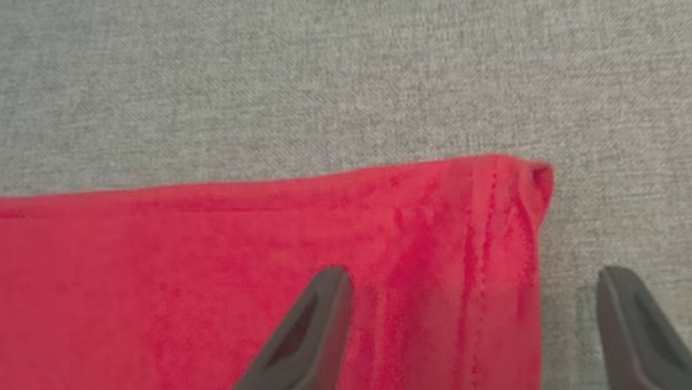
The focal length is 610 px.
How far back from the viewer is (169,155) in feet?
0.501

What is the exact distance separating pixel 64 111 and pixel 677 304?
0.494 feet

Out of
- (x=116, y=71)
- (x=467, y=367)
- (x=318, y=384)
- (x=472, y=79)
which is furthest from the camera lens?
(x=116, y=71)

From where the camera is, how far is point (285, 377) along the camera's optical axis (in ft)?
0.271

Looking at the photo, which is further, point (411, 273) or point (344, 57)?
point (344, 57)

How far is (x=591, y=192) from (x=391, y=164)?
45 mm

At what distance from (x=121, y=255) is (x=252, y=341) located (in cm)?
3.8

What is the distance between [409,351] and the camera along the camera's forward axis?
121 mm

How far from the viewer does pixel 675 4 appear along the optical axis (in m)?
0.133

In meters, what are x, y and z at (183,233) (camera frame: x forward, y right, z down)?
(0.145, -0.036, 0.009)

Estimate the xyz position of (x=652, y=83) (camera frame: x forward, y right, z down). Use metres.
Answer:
(0.128, 0.069, -0.026)

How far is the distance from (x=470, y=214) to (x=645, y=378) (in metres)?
0.057

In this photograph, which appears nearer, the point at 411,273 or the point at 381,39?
the point at 411,273

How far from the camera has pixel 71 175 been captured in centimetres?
15.8

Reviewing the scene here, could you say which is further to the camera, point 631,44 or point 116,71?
point 116,71

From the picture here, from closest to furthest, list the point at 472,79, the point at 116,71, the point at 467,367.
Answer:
the point at 467,367
the point at 472,79
the point at 116,71

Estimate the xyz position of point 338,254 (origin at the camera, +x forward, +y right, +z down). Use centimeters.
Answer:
(13.4, -0.1, 1.3)

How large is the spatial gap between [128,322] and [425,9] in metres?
0.099

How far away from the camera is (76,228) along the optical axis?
153mm

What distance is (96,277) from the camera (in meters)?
0.147

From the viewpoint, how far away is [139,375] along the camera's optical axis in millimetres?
137

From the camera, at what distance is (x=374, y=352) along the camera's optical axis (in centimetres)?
12.4

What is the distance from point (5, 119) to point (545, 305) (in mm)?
139
